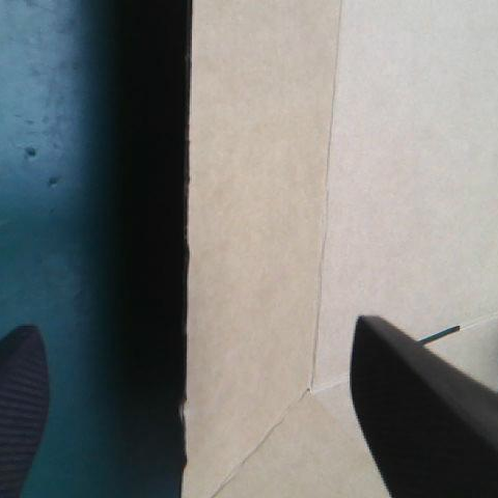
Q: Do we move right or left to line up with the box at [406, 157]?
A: right
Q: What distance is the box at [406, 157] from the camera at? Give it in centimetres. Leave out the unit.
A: 24.2
